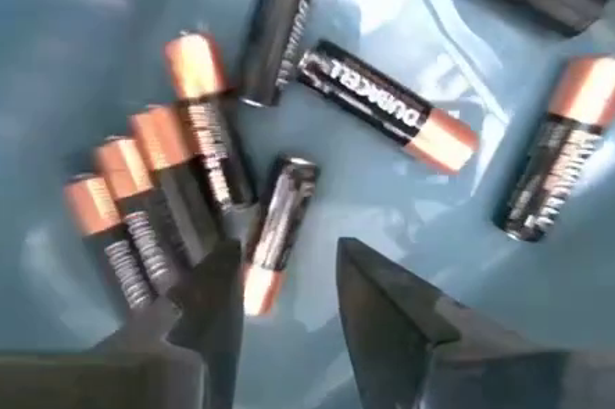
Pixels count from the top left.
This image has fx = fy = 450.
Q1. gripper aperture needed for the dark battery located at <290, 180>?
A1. It measures about 1.3 centimetres.

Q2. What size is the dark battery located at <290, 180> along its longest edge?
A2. Best guess, 5.1 centimetres.

